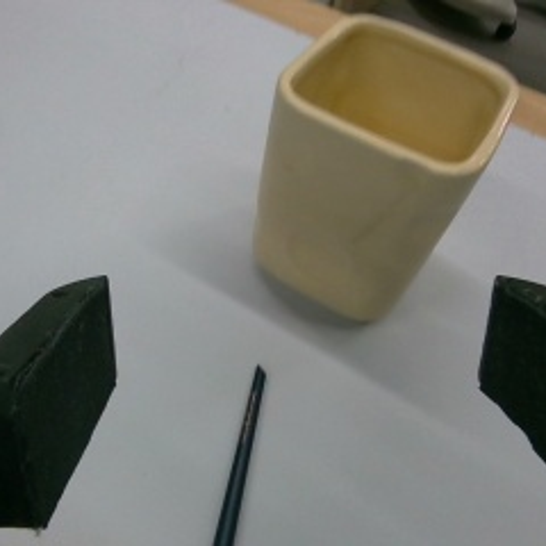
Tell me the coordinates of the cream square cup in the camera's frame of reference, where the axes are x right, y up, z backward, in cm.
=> [4.4, 3.5, -17.1]
